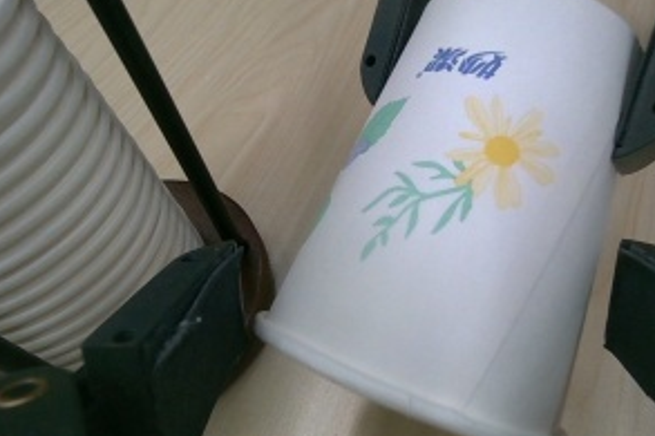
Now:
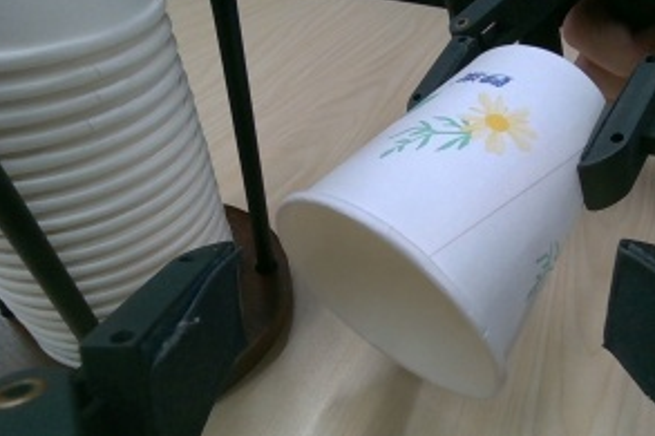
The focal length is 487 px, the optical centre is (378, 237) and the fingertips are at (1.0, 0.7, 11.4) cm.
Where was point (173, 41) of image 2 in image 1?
[45, 26]
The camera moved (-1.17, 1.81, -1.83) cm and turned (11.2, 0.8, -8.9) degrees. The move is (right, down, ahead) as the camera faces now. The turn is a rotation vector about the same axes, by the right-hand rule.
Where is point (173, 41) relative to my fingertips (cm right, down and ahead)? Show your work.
Same point in image 1: (45, 26)
Lens distortion: small
Without the rotation = (45, 26) rotated by (-11.2, -0.8, 8.9) degrees = (86, 85)
Disparity in x = 86 - 173 = -87 px
Pixels from centre = 86 - 378 = -292 px
Depth = (focal length · move right - pixels from centre · move ahead) / disparity = (487 · (-1.17) - (-292) · (-1.83)) / (-87) = (-569.79 - 534.36) / (-87) = -1104.15 / (-87) = 12.7 cm
Right of the camera = (x - centre x) · depth / focal length = (173 - 378) · 12.7 / 487 = -5.3 cm
Down from the camera = (y - centre y) · depth / focal length = (41 - 237) · 12.7 / 487 = -5.1 cm
Offset = (right, down, depth) - fingertips = (-5.3, -5.1, 12.7) - (1.0, 0.7, 11.4) = (-6.3, -5.8, 1.3) cm
Between the fingers? no
